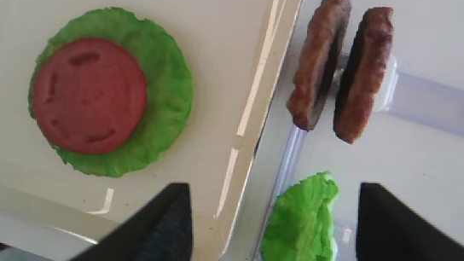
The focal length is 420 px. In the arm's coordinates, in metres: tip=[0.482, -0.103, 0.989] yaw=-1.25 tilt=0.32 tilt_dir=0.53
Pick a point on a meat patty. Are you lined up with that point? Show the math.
Meat patty: at (327, 27)
Where the gripper would land: (290, 139)
Gap right in the picture ~ 0.022 m
Gap up in the picture ~ 0.073 m
Picture right, in the arm's axes = (cos(yaw), sin(yaw)) = (cos(-1.25), sin(-1.25)) = (0.315, -0.949)
Picture up, in the arm's axes = (-sin(yaw), cos(yaw)) = (0.949, 0.315)
Move = gap right * picture right + gap up * picture up = 0.022 * (0.315, -0.949) + 0.073 * (0.949, 0.315) = (0.076, 0.002) m
New position = tip + move = (0.482, -0.103) + (0.076, 0.002) = (0.558, -0.101) m
Distance to move = sqrt(0.076**2 + 0.002**2) = 0.076 m
Lined up (within 0.02 m)? 0.076 >= 0.02, so no
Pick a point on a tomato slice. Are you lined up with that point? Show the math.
Tomato slice: at (89, 86)
Where the gripper would land: (290, 139)
Gap right in the picture ~ -0.145 m
Gap up in the picture ~ 0.040 m
Picture right, in the arm's axes = (cos(yaw), sin(yaw)) = (cos(-1.25), sin(-1.25)) = (0.315, -0.949)
Picture up, in the arm's axes = (-sin(yaw), cos(yaw)) = (0.949, 0.315)
Move = gap right * picture right + gap up * picture up = -0.145 * (0.315, -0.949) + 0.040 * (0.949, 0.315) = (-0.008, 0.150) m
New position = tip + move = (0.482, -0.103) + (-0.008, 0.150) = (0.474, 0.047) m
Distance to move = sqrt((-0.008)**2 + 0.150**2) = 0.150 m
Lined up (within 0.02 m)? 0.150 >= 0.02, so no
